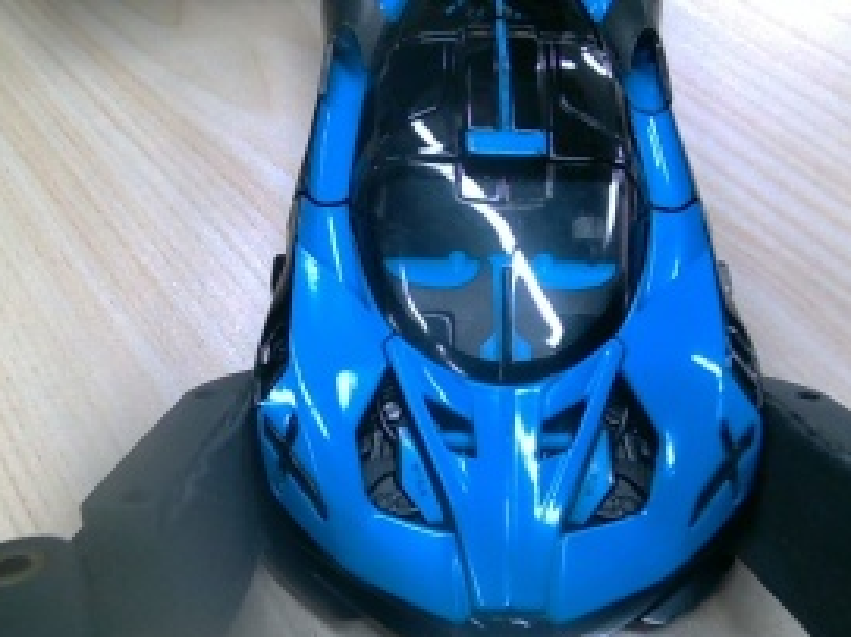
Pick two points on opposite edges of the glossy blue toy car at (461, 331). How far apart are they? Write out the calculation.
Actual size: about 5.7 cm
Edges: (265, 331), (742, 331)
Apparent size = 742 - 265 = 477 px
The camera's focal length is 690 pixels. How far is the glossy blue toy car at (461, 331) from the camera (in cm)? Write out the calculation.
Depth = focal length * actual size / apparent size = 690 * 5.7 / 477 = 8.2 cm
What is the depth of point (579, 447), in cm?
8.6
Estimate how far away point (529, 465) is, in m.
0.09
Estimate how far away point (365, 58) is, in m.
0.10
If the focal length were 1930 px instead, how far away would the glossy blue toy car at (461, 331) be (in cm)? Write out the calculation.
Depth = focal length * actual size / apparent size = 1930 * 5.7 / 477 = 23.1 cm
